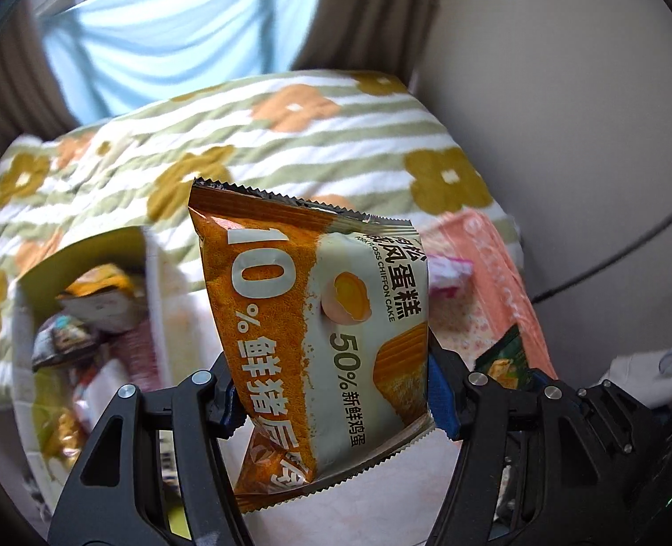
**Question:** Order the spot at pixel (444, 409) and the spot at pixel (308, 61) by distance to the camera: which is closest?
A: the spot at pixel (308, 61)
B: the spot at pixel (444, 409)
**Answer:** B

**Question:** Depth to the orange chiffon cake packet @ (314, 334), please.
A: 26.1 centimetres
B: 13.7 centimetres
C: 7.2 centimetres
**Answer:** C

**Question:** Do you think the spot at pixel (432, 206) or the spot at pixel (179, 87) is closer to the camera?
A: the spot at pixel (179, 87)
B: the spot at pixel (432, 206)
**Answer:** B

